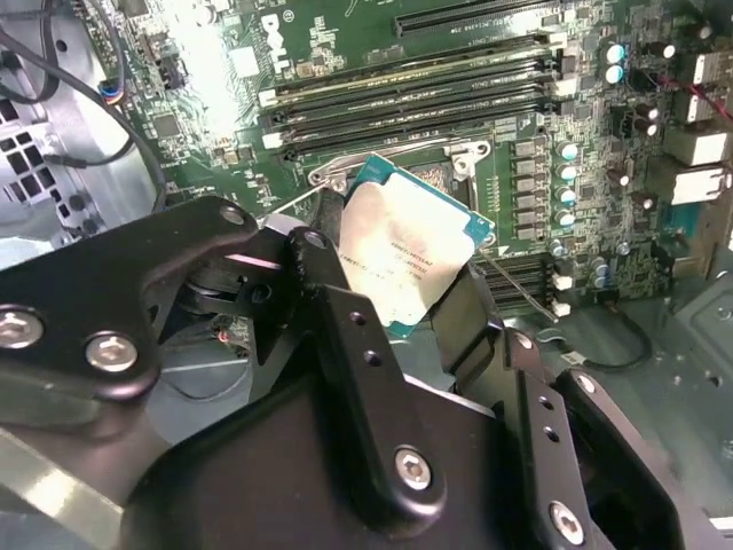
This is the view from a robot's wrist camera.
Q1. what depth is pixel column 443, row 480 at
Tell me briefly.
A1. The estimated depth of pixel column 443, row 480 from the camera is 6.3 centimetres.

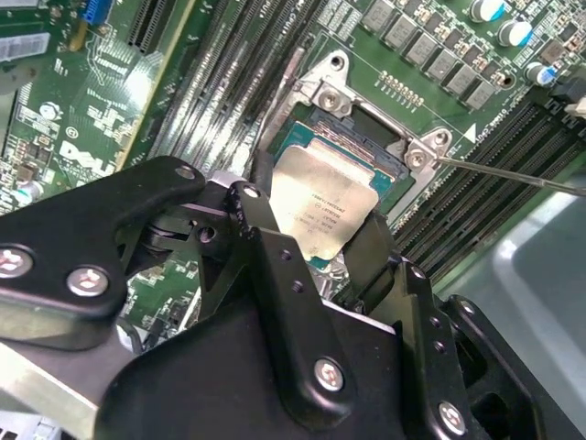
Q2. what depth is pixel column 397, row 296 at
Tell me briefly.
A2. The estimated depth of pixel column 397, row 296 from the camera is 10.8 centimetres.

